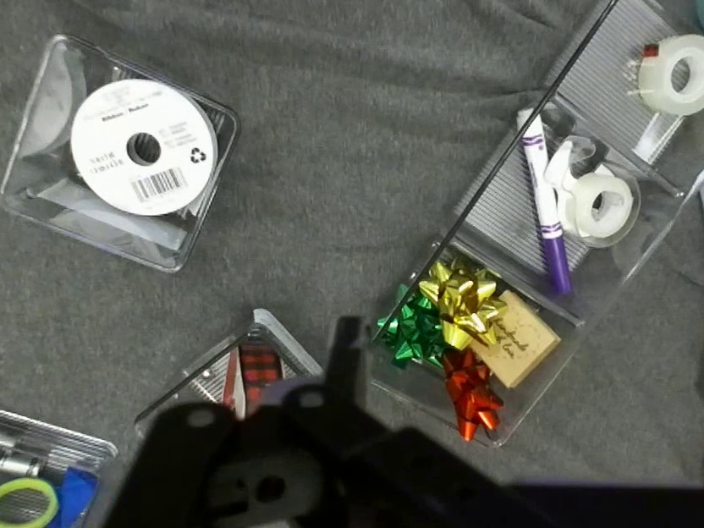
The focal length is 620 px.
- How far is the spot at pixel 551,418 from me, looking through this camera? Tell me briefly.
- The spot at pixel 551,418 sits 48.9 centimeters from the camera.
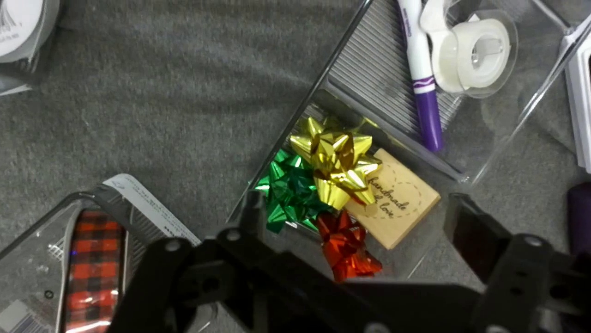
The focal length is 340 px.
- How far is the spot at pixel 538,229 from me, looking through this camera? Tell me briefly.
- The spot at pixel 538,229 sits 29.6 centimeters from the camera.
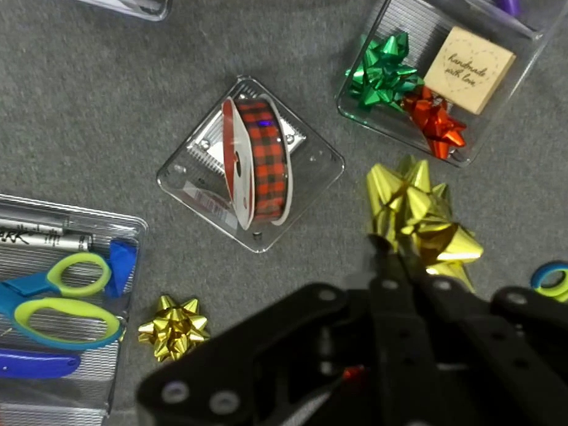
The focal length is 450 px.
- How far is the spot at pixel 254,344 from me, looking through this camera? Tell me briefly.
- The spot at pixel 254,344 sits 10.0 centimeters from the camera.
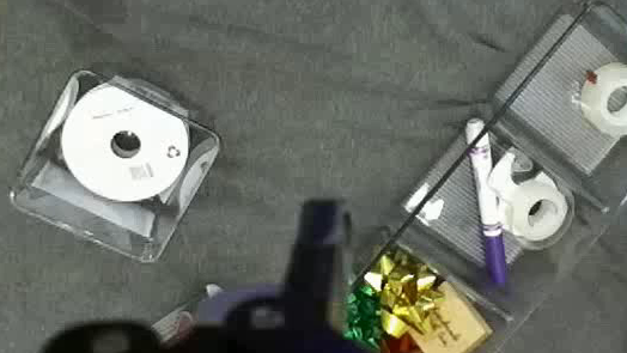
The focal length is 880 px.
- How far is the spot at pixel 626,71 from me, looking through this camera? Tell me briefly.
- The spot at pixel 626,71 sits 63.1 centimeters from the camera.
